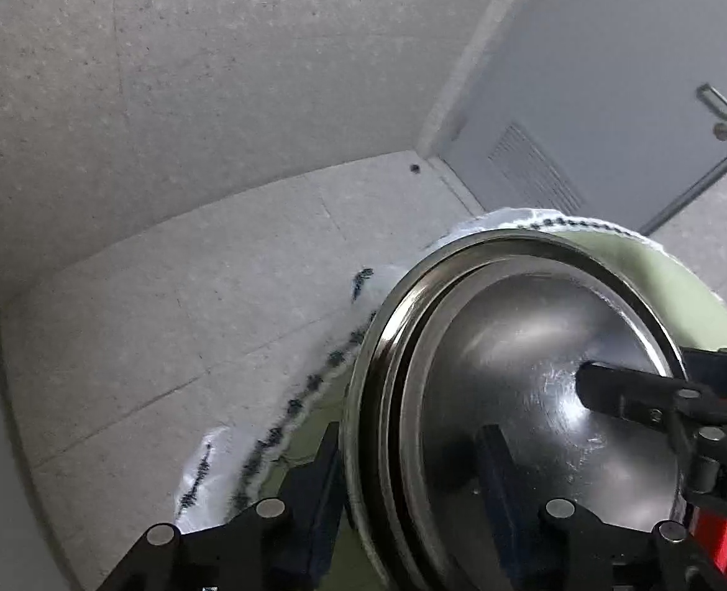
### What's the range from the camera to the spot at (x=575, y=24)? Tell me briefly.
0.873 metres from the camera.

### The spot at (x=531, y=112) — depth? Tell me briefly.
Estimated at 1.176 metres.

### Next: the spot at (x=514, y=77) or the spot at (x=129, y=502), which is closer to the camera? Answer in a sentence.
The spot at (x=129, y=502) is nearer the lens.

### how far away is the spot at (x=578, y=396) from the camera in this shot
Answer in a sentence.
It's 0.134 metres away.

